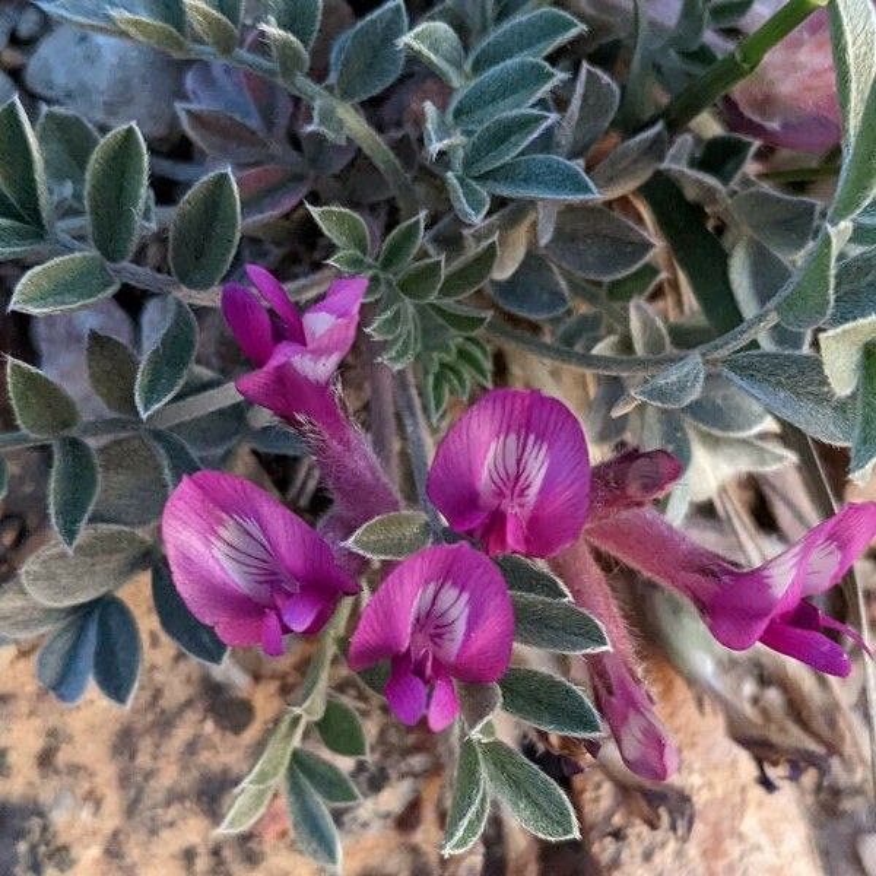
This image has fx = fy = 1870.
- How far off is the flower cluster from whoever took this picture (centimetres)?
- Approximately 16.8 cm.
- Need depth of the silvery green leaf near (117, 191) from the camera. Report lengths in centimetres.
- Approximately 18.5 cm.
- What's the camera's distance to the rock near (107, 81) (centimetres)?
- Approximately 24.1 cm.
